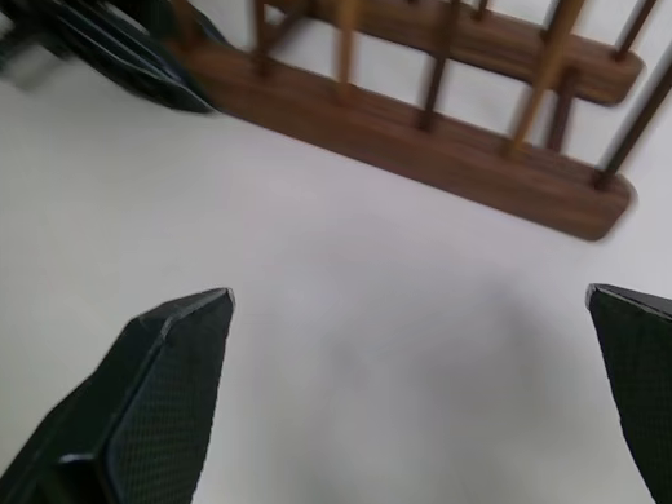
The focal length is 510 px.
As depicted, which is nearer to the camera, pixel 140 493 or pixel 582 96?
pixel 140 493

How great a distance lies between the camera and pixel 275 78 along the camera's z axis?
0.753 ft

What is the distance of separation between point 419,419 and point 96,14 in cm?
20.8

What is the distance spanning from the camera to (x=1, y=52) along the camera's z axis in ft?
0.702

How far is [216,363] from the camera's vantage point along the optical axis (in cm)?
9.4

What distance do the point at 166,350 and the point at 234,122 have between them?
186 millimetres

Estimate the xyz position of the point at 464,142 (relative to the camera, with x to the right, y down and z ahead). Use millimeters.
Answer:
(52, -44, 205)

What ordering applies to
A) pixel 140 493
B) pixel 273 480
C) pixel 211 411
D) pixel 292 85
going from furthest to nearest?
pixel 292 85
pixel 273 480
pixel 211 411
pixel 140 493

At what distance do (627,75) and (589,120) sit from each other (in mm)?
26

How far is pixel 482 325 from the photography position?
0.176 meters

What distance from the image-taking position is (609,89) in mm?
253

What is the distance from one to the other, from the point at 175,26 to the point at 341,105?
3.41 inches

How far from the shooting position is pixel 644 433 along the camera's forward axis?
0.078 metres

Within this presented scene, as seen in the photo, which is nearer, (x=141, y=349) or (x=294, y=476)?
(x=141, y=349)

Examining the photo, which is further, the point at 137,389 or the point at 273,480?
the point at 273,480

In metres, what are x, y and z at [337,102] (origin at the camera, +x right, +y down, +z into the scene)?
(0.001, -0.063, 0.220)

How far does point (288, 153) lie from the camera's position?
23.0 centimetres

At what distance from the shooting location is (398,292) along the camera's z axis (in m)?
0.185

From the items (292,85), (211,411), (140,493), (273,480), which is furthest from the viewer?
(292,85)

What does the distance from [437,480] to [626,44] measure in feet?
0.738

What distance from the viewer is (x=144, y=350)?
2.72 inches

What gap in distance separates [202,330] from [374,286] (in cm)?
10.7

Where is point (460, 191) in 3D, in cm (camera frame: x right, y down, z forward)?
(5.2, -2.5, 21.1)
